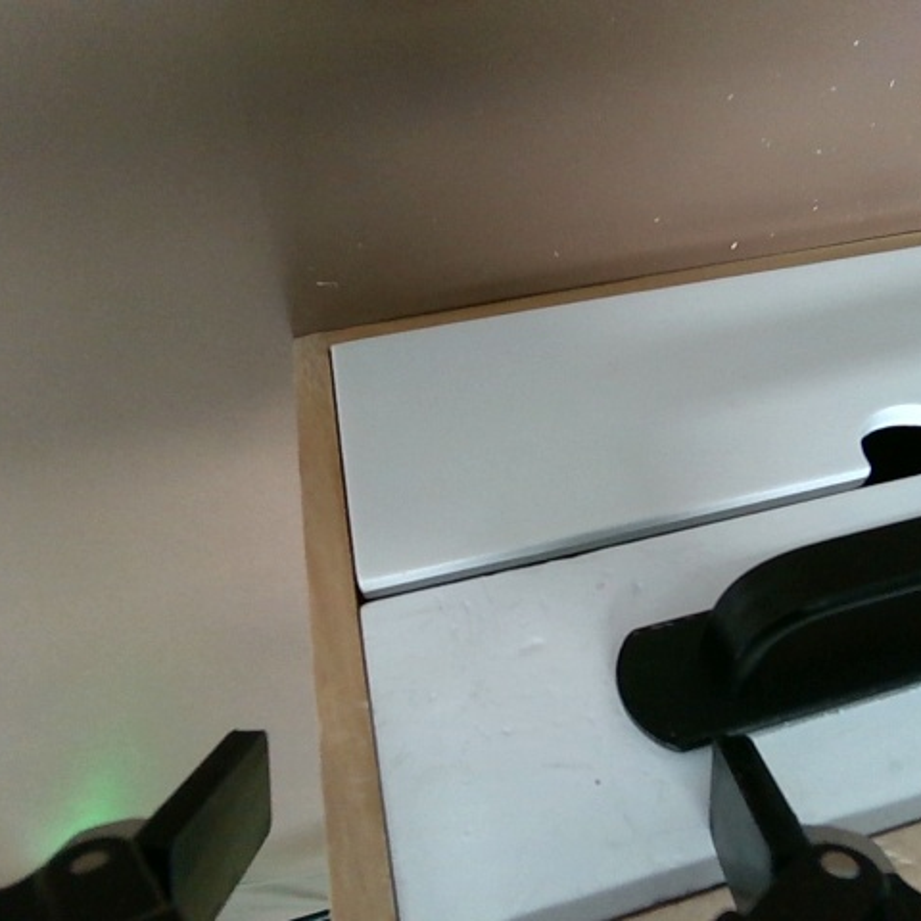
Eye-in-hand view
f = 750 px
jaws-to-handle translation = 86 millimetres to the right / 27 millimetres up / 3 millimetres forward
